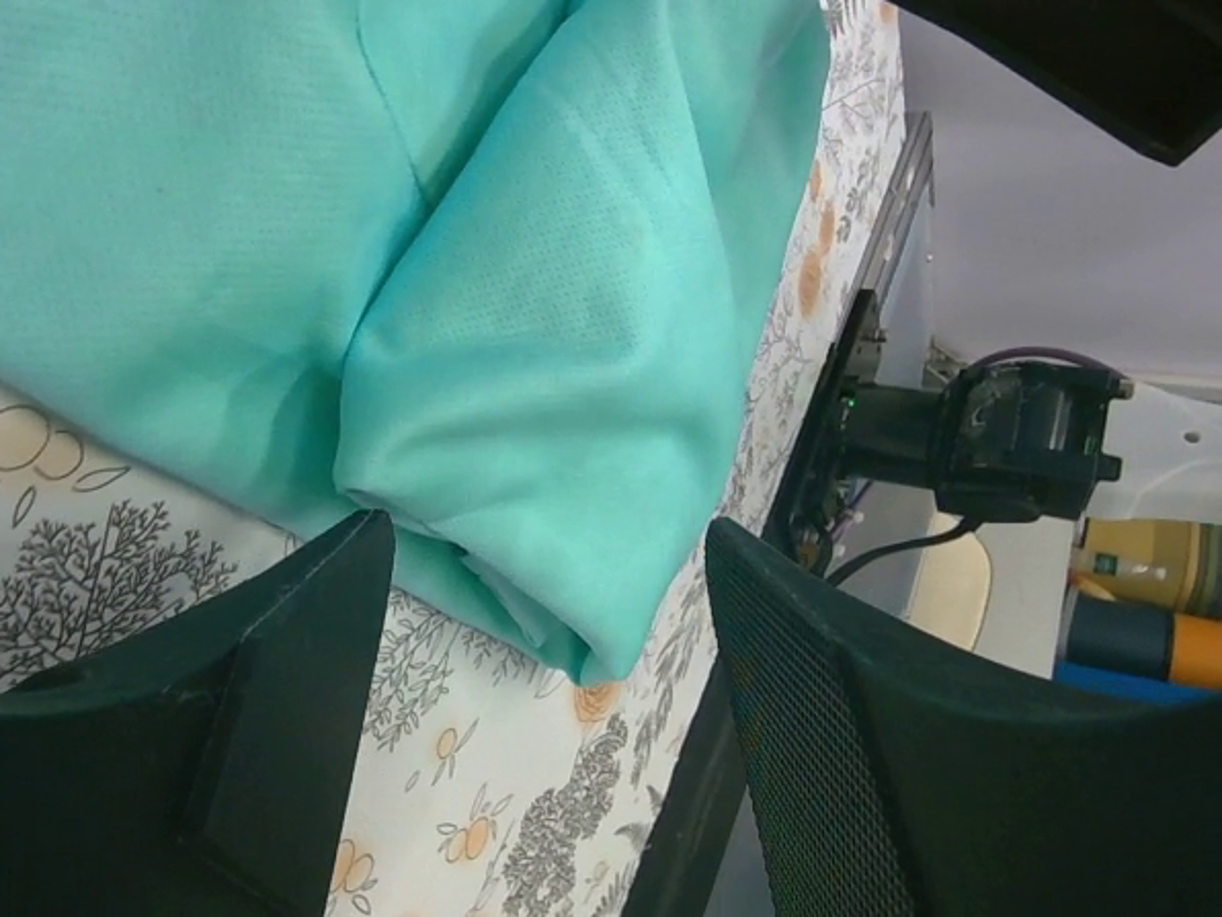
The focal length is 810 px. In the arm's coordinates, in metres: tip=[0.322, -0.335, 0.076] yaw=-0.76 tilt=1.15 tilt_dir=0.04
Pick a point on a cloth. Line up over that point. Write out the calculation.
Cloth: pixel (398, 220)
Going straight down, the gripper lands at: (442, 510)
Gap right in the picture ~ 0.004 m
Gap up in the picture ~ 0.057 m
Picture right, in the arm's axes = (cos(yaw), sin(yaw)) = (cos(-0.76), sin(-0.76)) = (0.725, -0.689)
Picture up, in the arm's axes = (-sin(yaw), cos(yaw)) = (0.689, 0.725)
Move = gap right * picture right + gap up * picture up = 0.004 * (0.725, -0.689) + 0.057 * (0.689, 0.725) = (0.042, 0.039) m
New position = tip + move = (0.322, -0.335) + (0.042, 0.039) = (0.364, -0.296) m
Distance to move = sqrt(0.042**2 + 0.039**2) = 0.057 m
Lined up before moving (within 0.02 m)? 0.057 >= 0.02, so no
